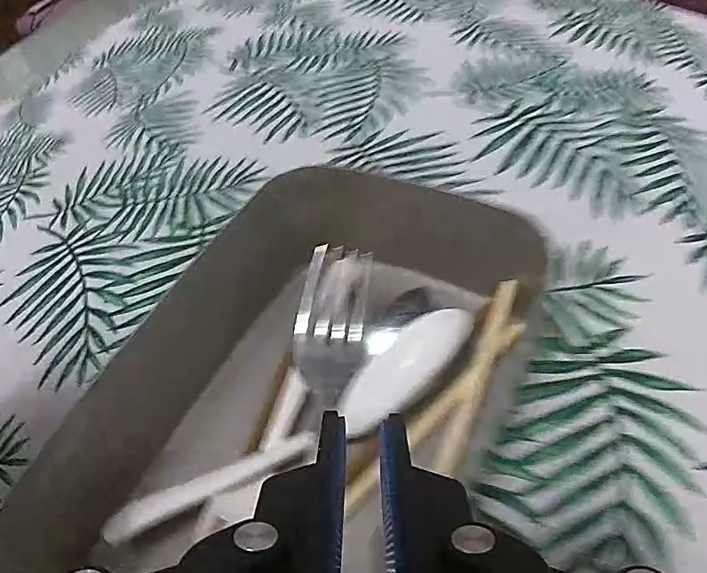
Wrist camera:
What's the depth to the surface at 139,404 in inches? Looks like 7.5 inches.
what is distance between the surface at 337,98 and the surface at 439,127
Report lengths in inches. The distance is about 3.3 inches.
From the camera, how far is the surface at 219,168 in inches? Approximately 13.3 inches.
Judging from the image, how far is the surface at 438,268 from the surface at 139,404 in inches? I'd say 5.4 inches.
Is the surface at 488,247 further back in the scene than the surface at 337,98? no
Where along the depth axis is the surface at 438,268, counting from the camera in inches? The camera is 9.4 inches from the surface at 438,268.
